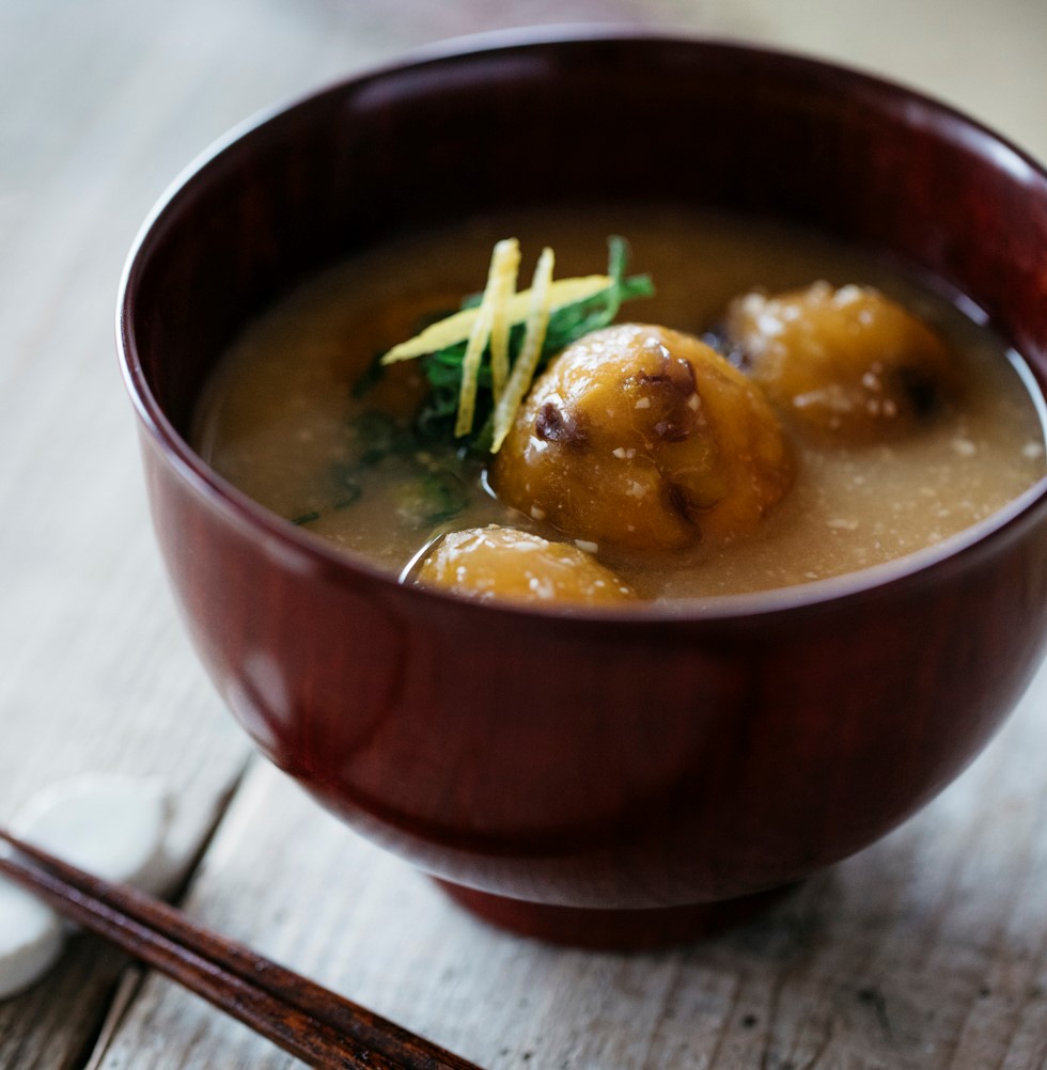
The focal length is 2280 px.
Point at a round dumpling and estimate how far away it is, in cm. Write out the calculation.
Pixel: (643, 443)
Edges: (506, 437), (790, 450)
Apparent size = √((790 − 506)² + (450 − 437)²) = 284 px
Physical size ≈ 3.5 cm
Distance from the camera = focal length × physical size / apparent size = 2280 × 3.5 / 284 = 28.1 cm
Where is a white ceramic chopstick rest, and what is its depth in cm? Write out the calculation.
Pixel: (103, 828)
Edges: (26, 808), (165, 845)
Apparent size = √((165 − 26)² + (845 − 808)²) = 144 px
Physical size ≈ 1.9 cm
Distance from the camera = focal length × physical size / apparent size = 2280 × 1.9 / 144 = 30.1 cm
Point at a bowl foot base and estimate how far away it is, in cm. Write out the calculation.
Pixel: (612, 921)
Edges: (436, 882), (776, 901)
Apparent size = √((776 − 436)² + (901 − 882)²) = 341 px
Physical size ≈ 4.3 cm
Distance from the camera = focal length × physical size / apparent size = 2280 × 4.3 / 341 = 28.8 cm
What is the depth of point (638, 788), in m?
0.243
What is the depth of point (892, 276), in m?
0.333
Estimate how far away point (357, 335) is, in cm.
31.6
